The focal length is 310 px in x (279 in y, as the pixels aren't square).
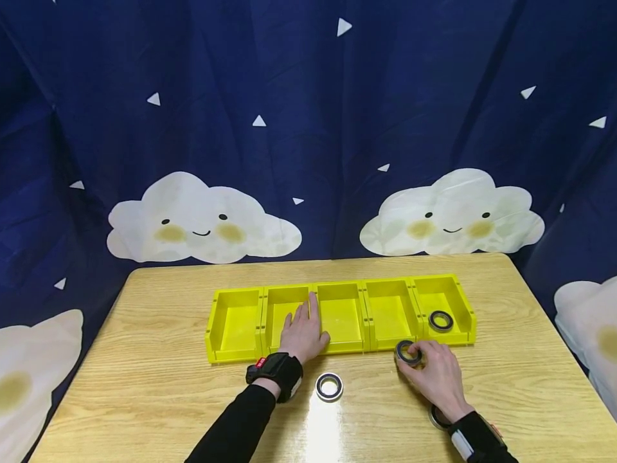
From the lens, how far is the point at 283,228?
2.392 feet

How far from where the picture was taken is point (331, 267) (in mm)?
801

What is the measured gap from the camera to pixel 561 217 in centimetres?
62.7

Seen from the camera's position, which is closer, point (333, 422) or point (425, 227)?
point (333, 422)

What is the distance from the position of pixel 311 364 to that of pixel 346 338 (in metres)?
0.093

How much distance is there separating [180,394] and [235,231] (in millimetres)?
380

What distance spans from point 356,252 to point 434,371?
0.366m

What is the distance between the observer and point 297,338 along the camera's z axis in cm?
53.9

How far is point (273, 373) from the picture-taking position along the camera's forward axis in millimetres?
453

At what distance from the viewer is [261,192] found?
65.8 centimetres

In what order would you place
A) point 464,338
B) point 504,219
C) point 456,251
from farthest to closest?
point 456,251, point 504,219, point 464,338

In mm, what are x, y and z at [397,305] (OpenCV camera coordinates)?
(204, 187, 694)

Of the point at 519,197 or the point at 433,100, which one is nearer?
the point at 433,100

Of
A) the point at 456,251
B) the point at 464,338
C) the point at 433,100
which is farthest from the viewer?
the point at 456,251

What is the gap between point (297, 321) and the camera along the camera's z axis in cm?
60.2

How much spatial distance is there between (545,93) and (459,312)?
1.555ft

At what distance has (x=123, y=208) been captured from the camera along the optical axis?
2.177 feet

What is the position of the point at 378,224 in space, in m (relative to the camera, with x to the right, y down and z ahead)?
(0.166, -0.019, 0.726)

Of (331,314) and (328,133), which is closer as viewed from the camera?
(328,133)

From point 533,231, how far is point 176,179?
84.7cm

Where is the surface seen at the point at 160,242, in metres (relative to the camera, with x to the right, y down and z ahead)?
(-0.355, 0.028, 0.762)

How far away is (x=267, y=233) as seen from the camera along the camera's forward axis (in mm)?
751

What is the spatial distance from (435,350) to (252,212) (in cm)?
47.8
